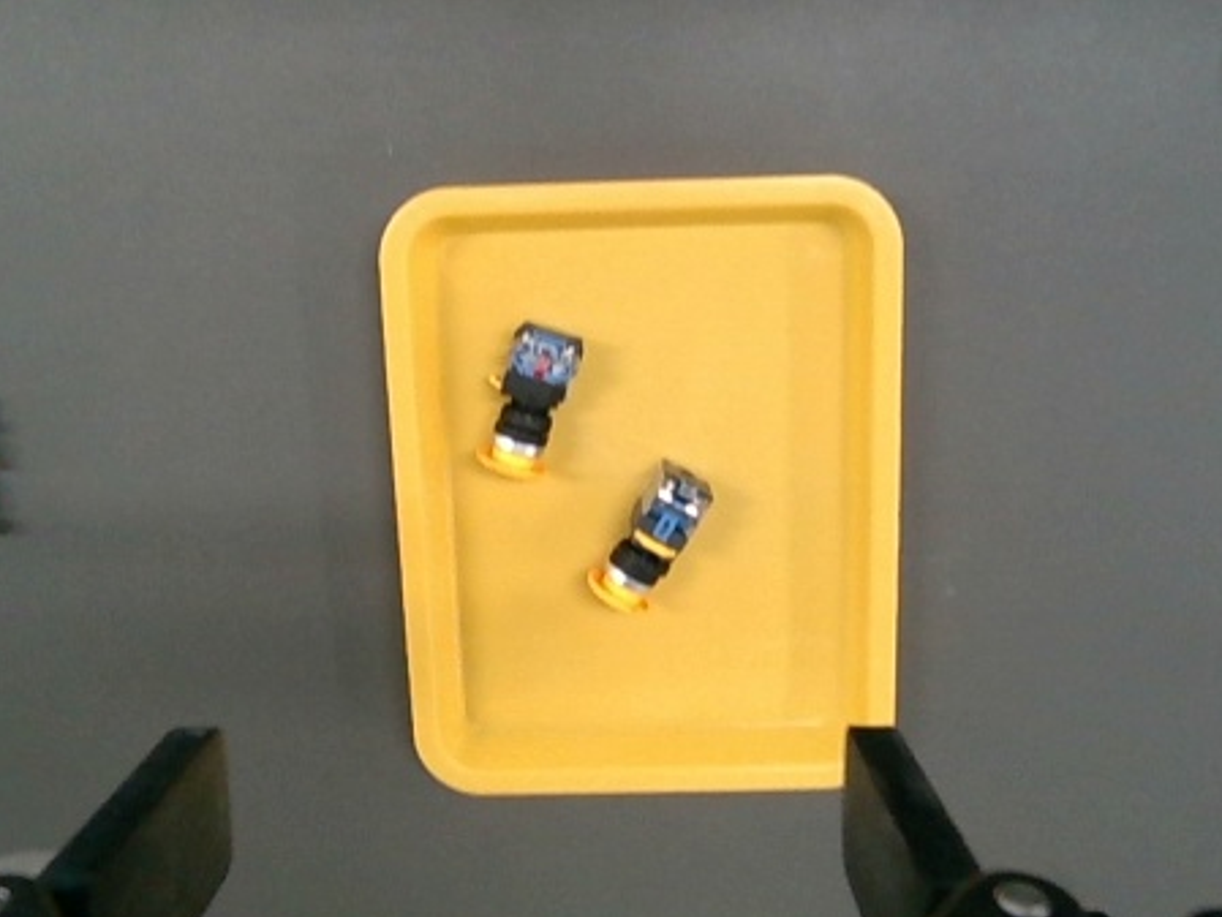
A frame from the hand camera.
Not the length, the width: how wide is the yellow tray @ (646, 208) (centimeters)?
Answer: Somewhere near 27 cm.
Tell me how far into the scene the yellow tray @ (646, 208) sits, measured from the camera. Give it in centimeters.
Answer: Estimated at 53 cm.
